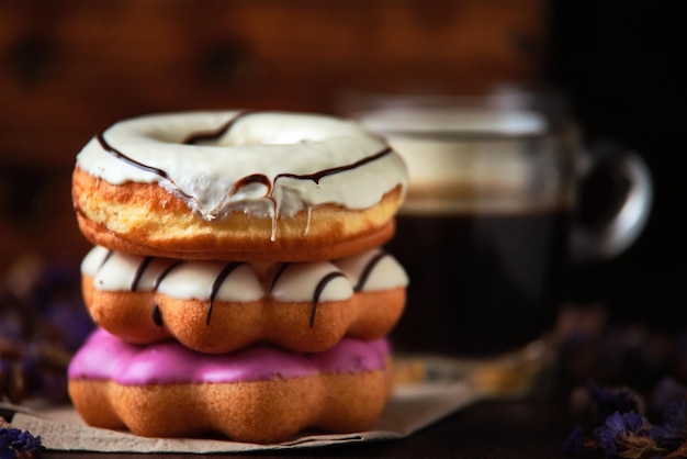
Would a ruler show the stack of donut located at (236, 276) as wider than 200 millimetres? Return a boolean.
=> false
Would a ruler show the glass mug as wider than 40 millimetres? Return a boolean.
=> true
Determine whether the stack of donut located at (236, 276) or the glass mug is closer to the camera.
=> stack of donut
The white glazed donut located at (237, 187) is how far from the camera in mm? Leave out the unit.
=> 379
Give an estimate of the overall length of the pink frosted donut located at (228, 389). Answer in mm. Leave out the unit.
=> 86
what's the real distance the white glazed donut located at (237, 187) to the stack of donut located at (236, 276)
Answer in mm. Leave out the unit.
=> 27
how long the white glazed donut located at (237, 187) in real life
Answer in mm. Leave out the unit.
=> 87
